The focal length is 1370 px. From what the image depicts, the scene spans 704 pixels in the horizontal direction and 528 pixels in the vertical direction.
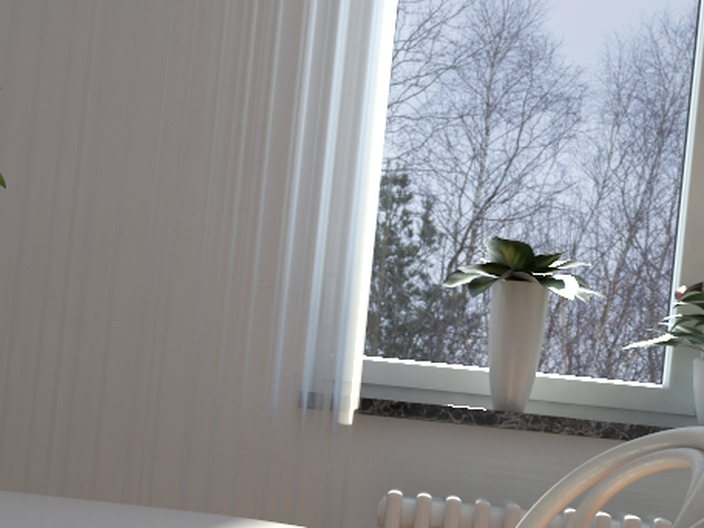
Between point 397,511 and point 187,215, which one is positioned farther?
point 187,215

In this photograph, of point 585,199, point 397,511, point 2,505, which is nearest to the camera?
point 2,505

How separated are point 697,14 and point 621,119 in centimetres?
25

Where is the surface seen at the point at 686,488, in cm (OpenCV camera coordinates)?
(60, 40, 247)

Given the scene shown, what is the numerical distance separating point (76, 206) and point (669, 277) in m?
1.17

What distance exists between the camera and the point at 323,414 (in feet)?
8.02

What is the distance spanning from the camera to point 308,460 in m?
2.42

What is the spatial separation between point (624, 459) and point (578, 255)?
1544 millimetres

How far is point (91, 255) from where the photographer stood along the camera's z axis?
2486 mm

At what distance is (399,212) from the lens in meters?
2.81

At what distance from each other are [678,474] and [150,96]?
46.3 inches

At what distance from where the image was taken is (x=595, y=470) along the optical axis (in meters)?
1.29

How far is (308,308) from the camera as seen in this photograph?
2485 mm

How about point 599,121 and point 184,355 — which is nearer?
point 184,355

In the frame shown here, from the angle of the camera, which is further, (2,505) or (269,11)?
(269,11)

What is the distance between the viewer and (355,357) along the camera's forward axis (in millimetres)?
2441

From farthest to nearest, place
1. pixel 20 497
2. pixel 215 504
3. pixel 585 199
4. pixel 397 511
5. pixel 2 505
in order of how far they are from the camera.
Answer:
pixel 585 199 > pixel 215 504 > pixel 397 511 > pixel 20 497 > pixel 2 505

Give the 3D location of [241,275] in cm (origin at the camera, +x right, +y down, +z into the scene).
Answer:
(-20, 2, 248)

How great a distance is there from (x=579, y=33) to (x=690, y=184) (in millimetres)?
379

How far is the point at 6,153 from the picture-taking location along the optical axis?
2518 millimetres

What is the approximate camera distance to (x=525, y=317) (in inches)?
98.8

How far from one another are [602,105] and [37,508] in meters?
1.75

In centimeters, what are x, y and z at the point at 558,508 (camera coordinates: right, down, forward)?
(20, 24, 131)
